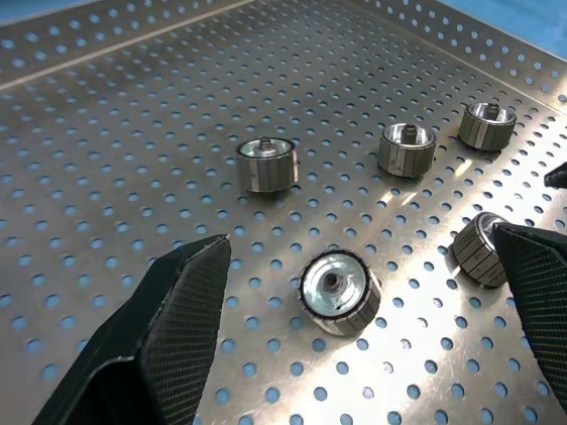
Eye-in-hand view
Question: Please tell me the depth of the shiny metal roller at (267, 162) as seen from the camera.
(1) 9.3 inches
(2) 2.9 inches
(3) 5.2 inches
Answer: 1

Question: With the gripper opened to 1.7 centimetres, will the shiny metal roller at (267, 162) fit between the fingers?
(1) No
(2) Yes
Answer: 1

